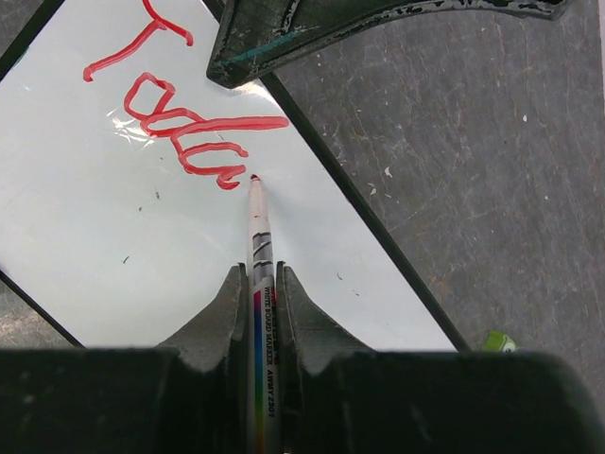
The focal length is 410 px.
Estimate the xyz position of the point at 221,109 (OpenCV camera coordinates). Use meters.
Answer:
(-0.036, -0.051, 0.176)

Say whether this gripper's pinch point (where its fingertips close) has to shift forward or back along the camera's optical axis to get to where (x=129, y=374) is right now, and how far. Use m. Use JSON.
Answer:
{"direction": "back", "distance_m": 0.118}

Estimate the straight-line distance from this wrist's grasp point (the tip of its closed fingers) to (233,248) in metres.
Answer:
0.07

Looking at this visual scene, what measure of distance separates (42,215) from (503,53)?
1.563 ft

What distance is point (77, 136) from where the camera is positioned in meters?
0.19

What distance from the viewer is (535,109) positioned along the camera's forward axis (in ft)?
1.61

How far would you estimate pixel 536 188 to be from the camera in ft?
1.63

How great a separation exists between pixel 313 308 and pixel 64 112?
0.539ft

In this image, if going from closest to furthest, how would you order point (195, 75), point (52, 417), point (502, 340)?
1. point (52, 417)
2. point (195, 75)
3. point (502, 340)

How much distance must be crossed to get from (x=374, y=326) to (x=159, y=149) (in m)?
0.14

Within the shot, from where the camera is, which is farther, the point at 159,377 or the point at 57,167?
the point at 57,167

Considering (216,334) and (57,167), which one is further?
(57,167)

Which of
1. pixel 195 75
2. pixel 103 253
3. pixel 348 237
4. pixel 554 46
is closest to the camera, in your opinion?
pixel 195 75

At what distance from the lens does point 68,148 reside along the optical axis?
0.640ft

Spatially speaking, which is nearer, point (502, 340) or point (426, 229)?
point (426, 229)

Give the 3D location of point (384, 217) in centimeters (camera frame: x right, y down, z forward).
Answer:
(7.7, -0.9, 39.8)

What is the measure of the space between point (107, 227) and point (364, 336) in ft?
0.50

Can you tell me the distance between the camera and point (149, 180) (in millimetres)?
197

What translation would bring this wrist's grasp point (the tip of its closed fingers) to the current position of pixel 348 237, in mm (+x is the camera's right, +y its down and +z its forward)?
(35, -12, 50)

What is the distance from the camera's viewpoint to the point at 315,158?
182 millimetres

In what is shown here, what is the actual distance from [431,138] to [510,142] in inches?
4.55

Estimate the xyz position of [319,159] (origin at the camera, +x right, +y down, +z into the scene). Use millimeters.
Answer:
(7, -30, 182)

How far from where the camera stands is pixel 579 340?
1.793 feet

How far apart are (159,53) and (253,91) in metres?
0.04

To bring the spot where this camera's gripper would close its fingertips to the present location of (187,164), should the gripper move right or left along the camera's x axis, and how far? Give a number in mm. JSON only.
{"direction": "left", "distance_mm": 41}

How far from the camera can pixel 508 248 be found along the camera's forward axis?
479 millimetres

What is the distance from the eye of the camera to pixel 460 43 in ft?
1.43
